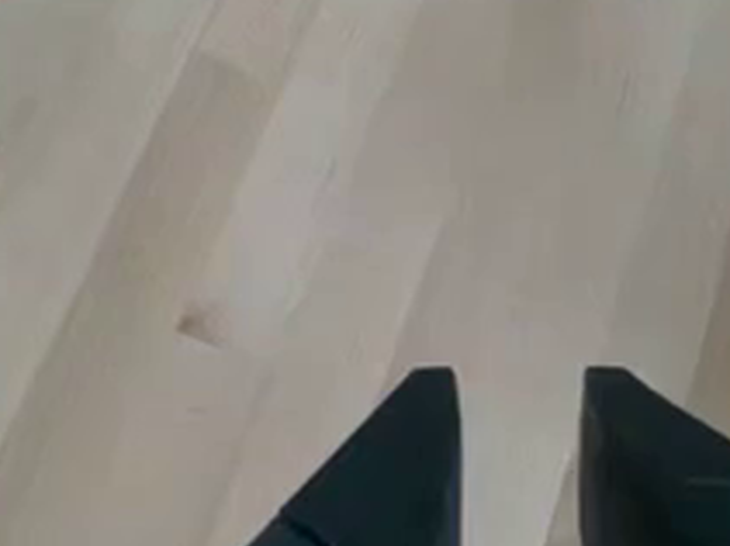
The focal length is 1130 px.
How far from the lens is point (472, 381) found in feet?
1.71

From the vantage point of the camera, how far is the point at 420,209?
53.9cm

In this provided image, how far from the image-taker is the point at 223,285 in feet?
1.68

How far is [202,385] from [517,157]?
0.19 m

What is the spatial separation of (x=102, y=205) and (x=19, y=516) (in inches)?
5.50

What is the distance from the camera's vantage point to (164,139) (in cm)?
52.5

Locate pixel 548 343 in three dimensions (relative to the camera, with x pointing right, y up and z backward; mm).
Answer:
(87, -33, -532)

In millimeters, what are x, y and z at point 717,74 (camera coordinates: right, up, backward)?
(189, 106, -590)

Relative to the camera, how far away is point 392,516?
73 millimetres

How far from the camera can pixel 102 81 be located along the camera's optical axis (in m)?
0.53

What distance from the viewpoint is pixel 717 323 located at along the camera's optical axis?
1.808ft

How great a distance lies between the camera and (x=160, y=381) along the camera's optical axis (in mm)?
494

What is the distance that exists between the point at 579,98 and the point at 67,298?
0.27 m

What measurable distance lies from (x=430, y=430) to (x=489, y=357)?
440mm

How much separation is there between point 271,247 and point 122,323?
7.5cm

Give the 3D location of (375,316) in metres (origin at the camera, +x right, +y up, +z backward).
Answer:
(0.005, -0.019, -0.520)

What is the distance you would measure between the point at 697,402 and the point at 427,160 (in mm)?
175

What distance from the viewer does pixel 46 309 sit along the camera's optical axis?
49.4 cm
